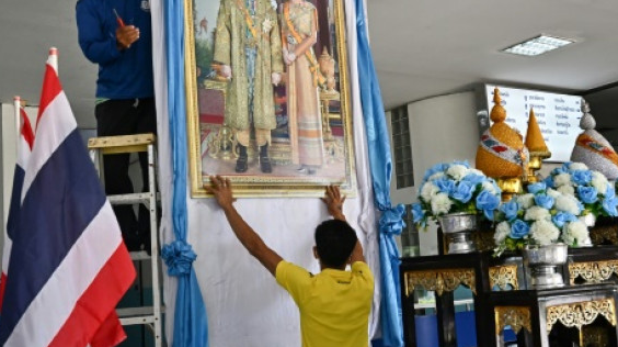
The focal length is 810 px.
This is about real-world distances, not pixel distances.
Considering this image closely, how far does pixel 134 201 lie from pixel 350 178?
1095 millimetres

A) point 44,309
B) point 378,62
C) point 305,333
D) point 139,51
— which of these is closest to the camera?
point 44,309

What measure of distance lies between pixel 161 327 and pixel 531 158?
6.84 feet

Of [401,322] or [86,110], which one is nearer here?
[401,322]

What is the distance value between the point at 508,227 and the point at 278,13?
5.06 feet

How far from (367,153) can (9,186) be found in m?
6.76

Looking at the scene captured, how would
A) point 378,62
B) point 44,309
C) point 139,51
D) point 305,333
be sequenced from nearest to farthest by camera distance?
point 44,309, point 305,333, point 139,51, point 378,62

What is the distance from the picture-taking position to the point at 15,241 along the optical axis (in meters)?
2.87

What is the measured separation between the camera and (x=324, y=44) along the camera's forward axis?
411 centimetres

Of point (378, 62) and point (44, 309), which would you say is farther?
point (378, 62)

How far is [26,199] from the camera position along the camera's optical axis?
2.90 meters

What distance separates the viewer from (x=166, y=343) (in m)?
3.55

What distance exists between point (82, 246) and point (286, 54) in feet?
5.06

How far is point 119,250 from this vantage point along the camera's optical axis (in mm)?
2920

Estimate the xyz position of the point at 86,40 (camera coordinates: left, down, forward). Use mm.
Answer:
(1070, -639, 3859)

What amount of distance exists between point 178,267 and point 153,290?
153 mm

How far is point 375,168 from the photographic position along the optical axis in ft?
13.5

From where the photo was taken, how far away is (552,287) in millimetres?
3245

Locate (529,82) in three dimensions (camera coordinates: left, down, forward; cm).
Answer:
(-285, -117, 1037)

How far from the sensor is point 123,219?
388 cm

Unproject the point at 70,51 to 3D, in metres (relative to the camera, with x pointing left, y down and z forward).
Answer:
(2.25, -1.15, 7.59)

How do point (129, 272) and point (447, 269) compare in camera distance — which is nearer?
point (129, 272)

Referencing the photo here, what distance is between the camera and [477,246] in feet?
12.5
